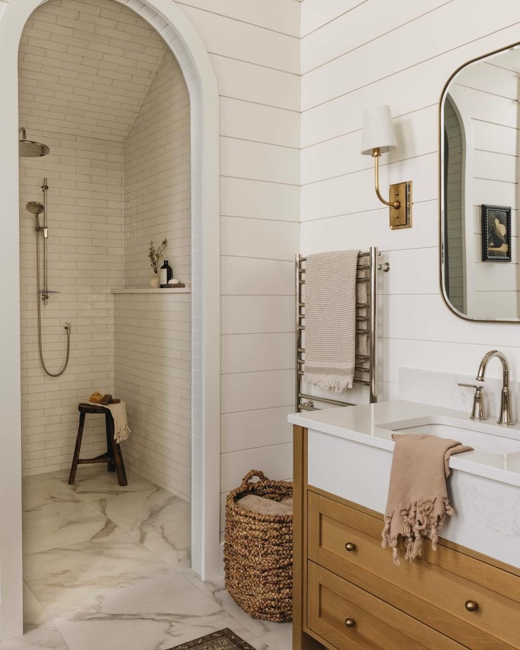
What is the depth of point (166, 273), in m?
3.609
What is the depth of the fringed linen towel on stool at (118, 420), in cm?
376.4
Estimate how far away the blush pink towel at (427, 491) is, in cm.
148.4
